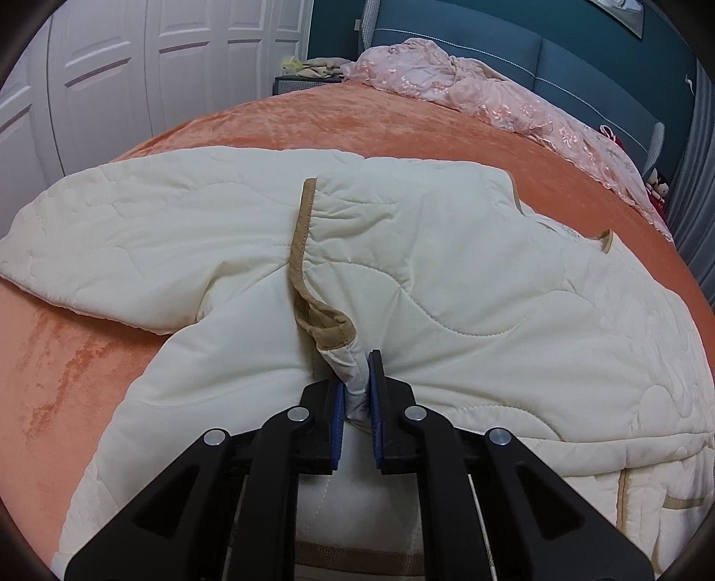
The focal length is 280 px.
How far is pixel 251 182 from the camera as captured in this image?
172 millimetres

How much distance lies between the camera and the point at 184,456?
51mm

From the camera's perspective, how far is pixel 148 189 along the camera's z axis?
16.2 cm

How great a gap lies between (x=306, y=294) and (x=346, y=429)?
0.06 metres

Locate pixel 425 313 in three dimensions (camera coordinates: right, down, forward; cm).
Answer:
(3.0, 0.9, 11.6)

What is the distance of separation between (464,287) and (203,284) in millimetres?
121

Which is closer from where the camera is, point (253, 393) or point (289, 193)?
point (253, 393)

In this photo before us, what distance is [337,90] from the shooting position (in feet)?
2.28

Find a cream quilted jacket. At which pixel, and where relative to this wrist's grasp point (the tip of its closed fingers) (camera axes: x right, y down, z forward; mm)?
(447, 277), offset (43, -41, -4)

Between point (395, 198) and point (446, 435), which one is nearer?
point (446, 435)

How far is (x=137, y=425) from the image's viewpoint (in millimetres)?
65

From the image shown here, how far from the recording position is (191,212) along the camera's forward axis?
145 millimetres

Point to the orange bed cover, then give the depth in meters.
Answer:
[313,121], 0.391 meters

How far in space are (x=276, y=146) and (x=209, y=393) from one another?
0.30 metres

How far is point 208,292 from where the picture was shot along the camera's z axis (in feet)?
0.37

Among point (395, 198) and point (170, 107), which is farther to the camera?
point (170, 107)

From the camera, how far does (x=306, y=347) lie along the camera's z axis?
0.11 m

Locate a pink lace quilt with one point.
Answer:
(492,94)

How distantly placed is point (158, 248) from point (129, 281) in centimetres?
2.6

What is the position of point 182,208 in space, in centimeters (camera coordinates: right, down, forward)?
(-11.3, -5.3, 14.7)
